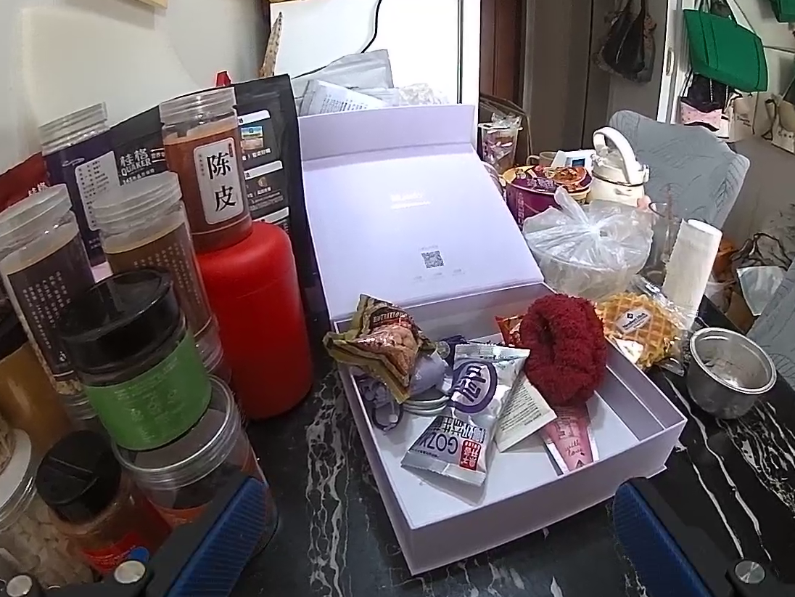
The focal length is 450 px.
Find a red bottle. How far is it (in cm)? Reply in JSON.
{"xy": [254, 293], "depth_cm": 30.7}
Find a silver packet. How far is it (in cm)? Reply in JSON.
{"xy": [451, 447], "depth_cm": 32.1}
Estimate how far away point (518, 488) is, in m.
0.319
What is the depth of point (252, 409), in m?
0.360
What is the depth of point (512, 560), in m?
0.274
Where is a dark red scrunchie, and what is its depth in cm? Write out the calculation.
Position in the image: (560, 332)
Opposite edges: (530, 354), (605, 342)
Span in the image = √((605 − 530)² + (354 − 342)²) = 76 px
Actual span ≈ 6.4 cm
Distance from the camera = focal length × actual span ÷ span in the image = 450 × 6.4 ÷ 76 = 37.9 cm
